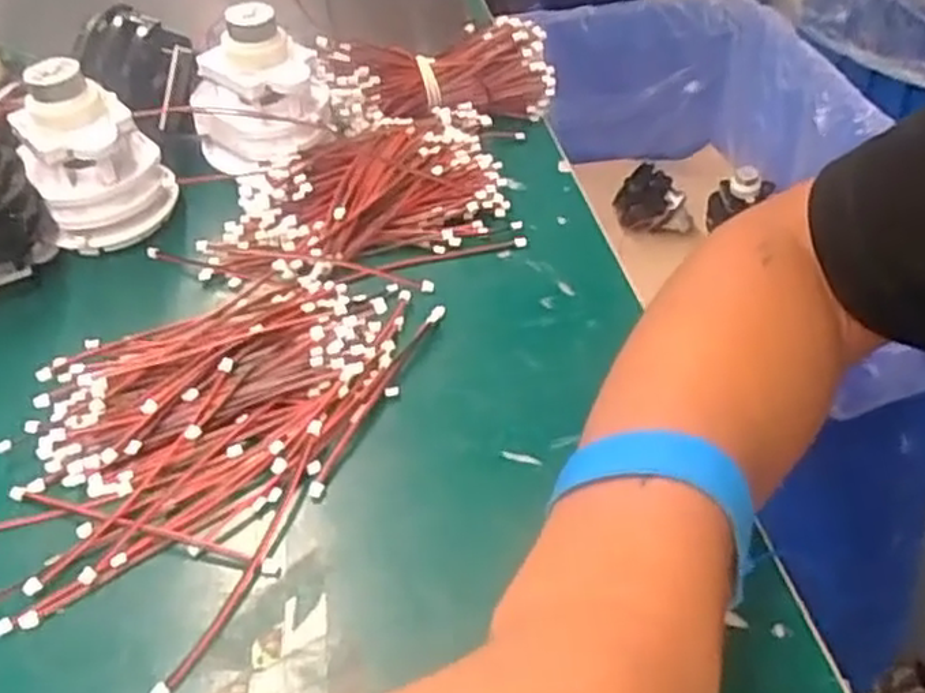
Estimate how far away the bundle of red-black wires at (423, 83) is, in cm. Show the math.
Endpoints: (324, 76), (553, 66)
Actual span ≈ 13.0 cm
Span in pixels = sqrt((553 - 324)^2 + (76 - 66)^2) = 229 px
Focal length ≈ 880 px
Depth = focal length * actual span / span in pixels = 880 * 13.0 / 229 = 50.0 cm
